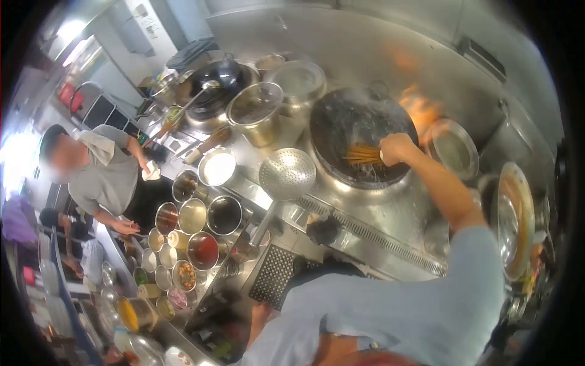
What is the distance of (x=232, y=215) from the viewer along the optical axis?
30.73 inches

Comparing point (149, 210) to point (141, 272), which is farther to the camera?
point (149, 210)

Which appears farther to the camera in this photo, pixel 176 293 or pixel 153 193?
pixel 153 193

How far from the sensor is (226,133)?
0.940 metres

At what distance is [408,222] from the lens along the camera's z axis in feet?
2.163

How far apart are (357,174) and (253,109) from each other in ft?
1.565

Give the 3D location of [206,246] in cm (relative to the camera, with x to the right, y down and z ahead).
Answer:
(-31.4, 24.9, 68.6)

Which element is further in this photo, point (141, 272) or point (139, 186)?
point (139, 186)

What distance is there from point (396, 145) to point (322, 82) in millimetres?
682

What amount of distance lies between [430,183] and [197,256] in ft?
2.667

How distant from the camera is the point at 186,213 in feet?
2.388

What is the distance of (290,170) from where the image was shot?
804 millimetres

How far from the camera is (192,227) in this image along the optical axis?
0.748m

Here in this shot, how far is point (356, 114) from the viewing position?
720 mm

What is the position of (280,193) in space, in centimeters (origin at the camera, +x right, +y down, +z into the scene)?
(-1.3, 3.5, 78.8)

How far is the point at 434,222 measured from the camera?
0.618m

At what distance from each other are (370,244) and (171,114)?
136.6 centimetres

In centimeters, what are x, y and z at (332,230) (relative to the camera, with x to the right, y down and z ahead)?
(17.3, 16.2, 63.6)

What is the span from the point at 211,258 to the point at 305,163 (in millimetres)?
565

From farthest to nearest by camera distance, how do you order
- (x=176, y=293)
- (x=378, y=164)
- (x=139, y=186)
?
(x=139, y=186)
(x=176, y=293)
(x=378, y=164)

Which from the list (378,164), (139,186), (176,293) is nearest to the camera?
(378,164)

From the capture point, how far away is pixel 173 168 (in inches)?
73.49

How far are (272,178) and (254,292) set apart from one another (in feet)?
3.269
